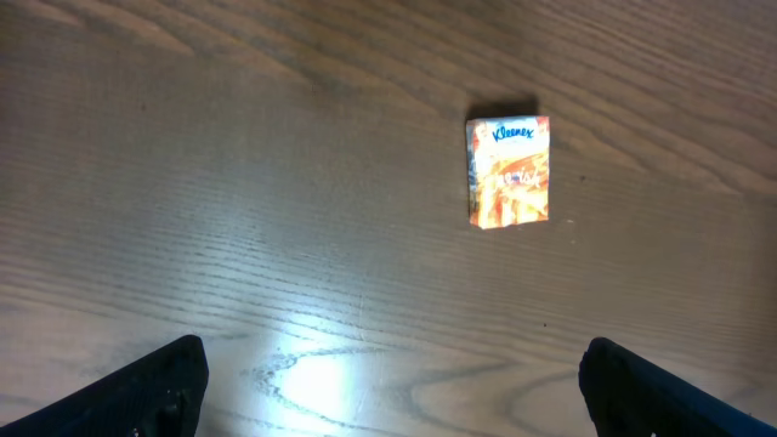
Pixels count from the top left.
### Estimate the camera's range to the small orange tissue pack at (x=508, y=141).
261 millimetres

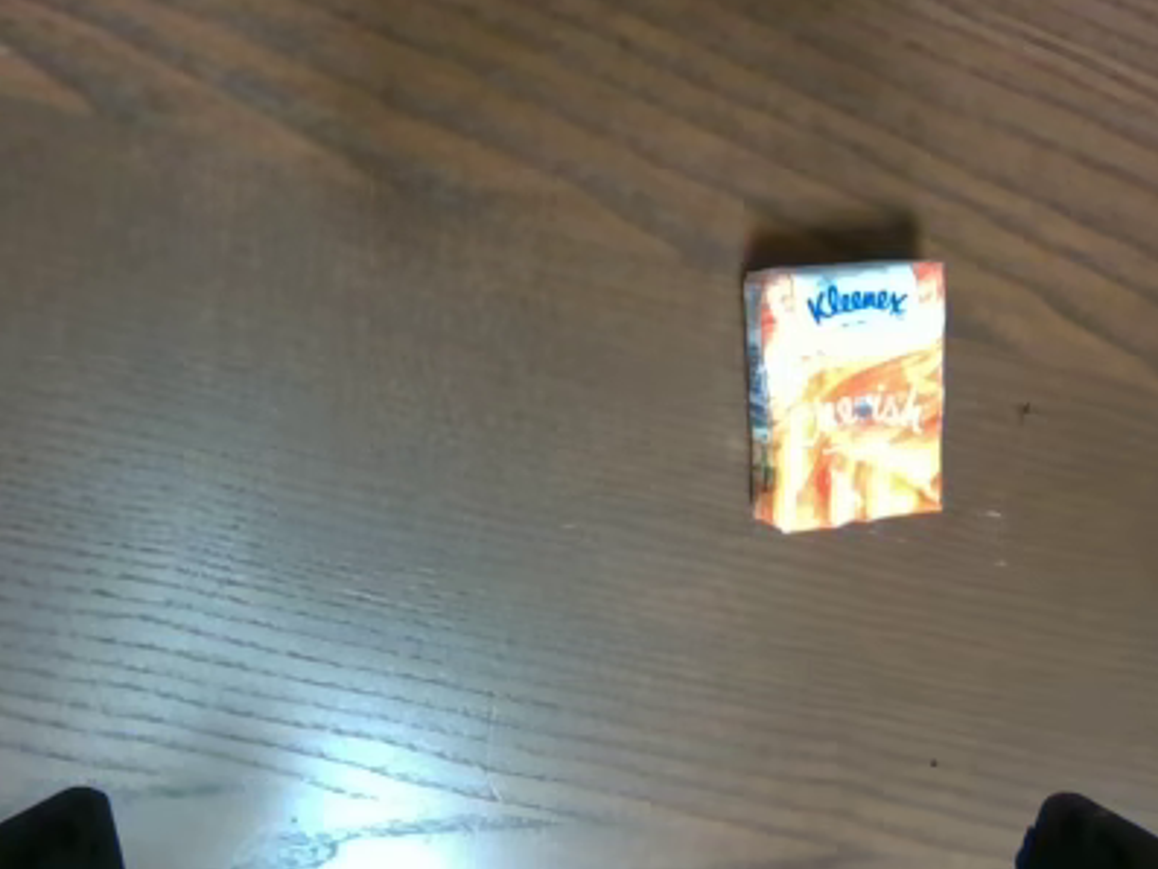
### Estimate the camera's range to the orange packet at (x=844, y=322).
261 millimetres

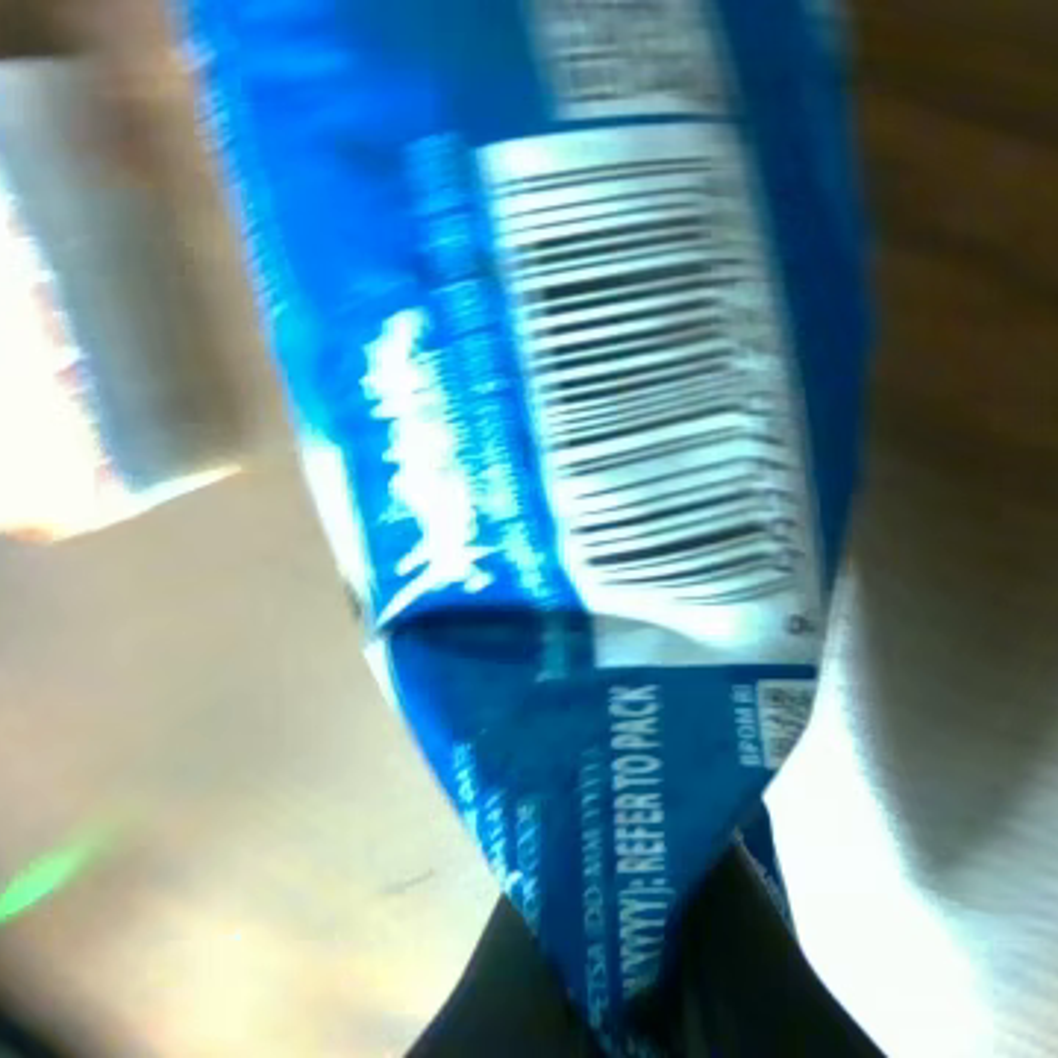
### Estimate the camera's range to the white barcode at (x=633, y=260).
61 millimetres

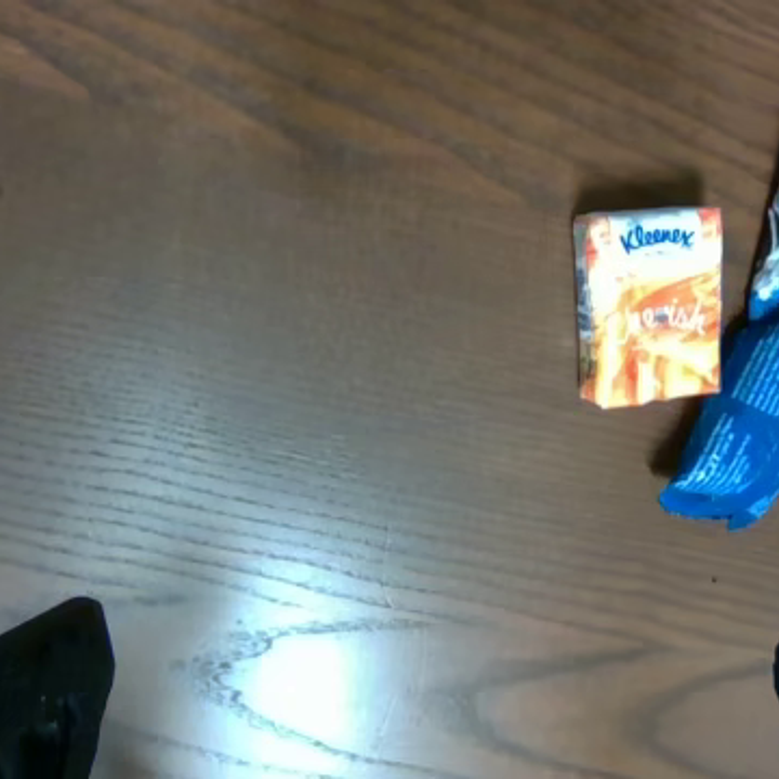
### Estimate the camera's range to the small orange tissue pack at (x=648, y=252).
261 millimetres

